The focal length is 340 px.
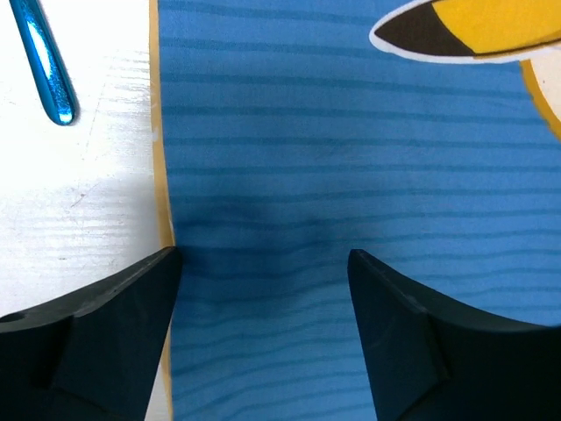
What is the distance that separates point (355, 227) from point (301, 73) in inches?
2.89

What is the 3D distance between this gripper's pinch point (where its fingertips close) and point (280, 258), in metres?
0.014

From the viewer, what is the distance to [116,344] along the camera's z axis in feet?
0.302

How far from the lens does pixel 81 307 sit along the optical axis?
0.082m

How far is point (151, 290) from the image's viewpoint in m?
0.117

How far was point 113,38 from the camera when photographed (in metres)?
0.123

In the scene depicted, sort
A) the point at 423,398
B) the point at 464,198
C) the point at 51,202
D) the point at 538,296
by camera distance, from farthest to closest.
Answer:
the point at 538,296 > the point at 464,198 > the point at 51,202 > the point at 423,398

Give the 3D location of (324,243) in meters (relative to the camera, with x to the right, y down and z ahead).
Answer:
(0.023, 0.013, 0.163)

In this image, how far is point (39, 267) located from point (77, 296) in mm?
69

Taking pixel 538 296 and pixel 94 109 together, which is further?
pixel 538 296

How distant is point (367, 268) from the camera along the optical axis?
0.397 feet

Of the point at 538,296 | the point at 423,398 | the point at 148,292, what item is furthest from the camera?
the point at 538,296

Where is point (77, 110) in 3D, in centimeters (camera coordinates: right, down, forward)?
(-7.5, -3.9, 12.7)

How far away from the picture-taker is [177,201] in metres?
0.144

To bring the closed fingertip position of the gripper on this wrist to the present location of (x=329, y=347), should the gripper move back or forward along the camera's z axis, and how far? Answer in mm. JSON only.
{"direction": "forward", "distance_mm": 31}

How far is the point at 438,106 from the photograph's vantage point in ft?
0.503

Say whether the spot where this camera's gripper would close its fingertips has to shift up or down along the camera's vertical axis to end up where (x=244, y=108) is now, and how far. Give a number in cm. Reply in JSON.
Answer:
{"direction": "up", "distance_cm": 6.0}

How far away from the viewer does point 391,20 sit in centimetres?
13.9

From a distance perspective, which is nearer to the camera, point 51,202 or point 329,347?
point 51,202

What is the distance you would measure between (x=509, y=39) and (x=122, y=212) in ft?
0.605

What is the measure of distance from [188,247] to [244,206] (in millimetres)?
30

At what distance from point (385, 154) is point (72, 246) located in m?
0.141

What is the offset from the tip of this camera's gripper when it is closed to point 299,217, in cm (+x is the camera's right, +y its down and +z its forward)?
(1.6, -1.6, 0.7)

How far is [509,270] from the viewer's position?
0.613 feet

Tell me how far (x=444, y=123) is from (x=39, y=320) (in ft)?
0.544

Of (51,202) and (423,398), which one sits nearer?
(423,398)

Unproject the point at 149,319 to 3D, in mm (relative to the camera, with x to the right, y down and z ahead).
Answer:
(-43, 35, 116)
